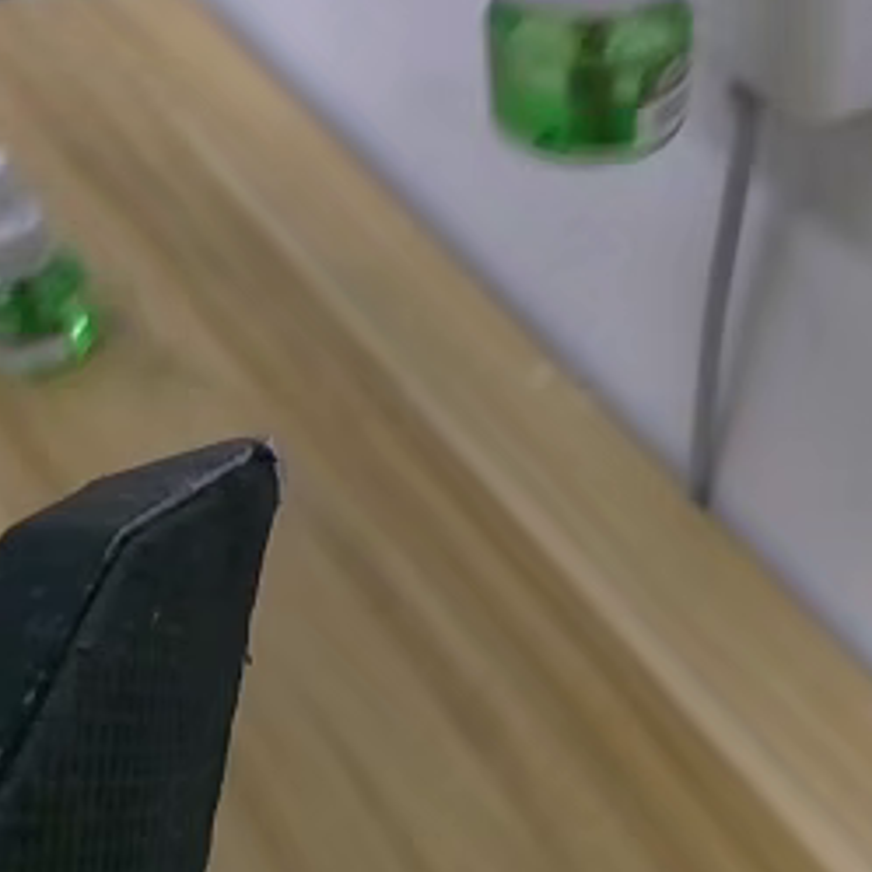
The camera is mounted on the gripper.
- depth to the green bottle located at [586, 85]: 11.1 in
